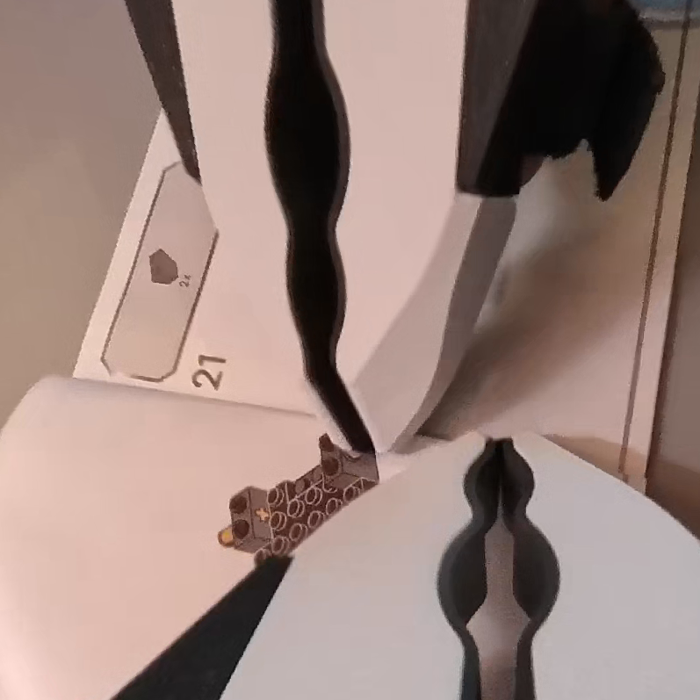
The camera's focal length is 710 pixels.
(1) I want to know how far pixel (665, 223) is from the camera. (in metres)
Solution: 0.163m
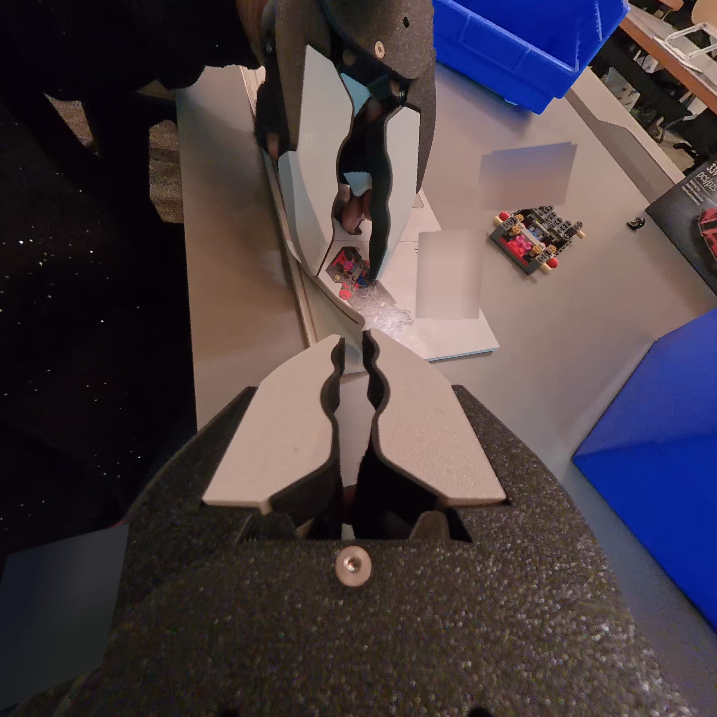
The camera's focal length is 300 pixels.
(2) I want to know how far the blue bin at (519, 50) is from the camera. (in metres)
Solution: 0.340m
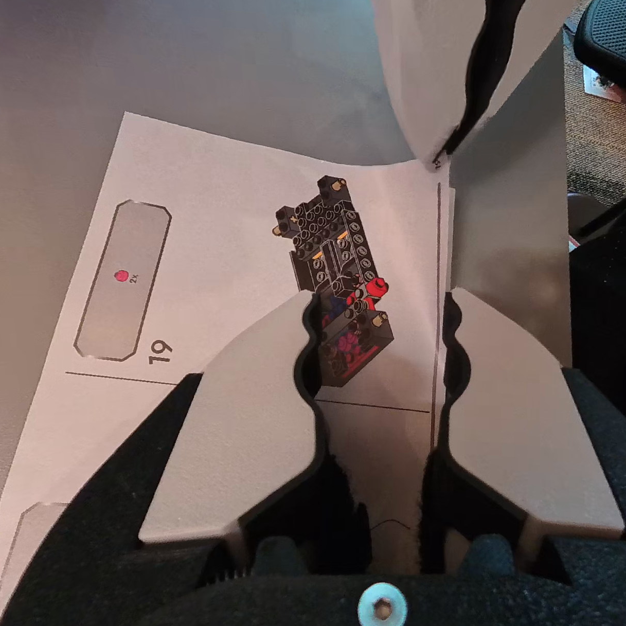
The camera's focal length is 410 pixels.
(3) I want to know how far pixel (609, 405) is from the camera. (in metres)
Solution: 0.074m
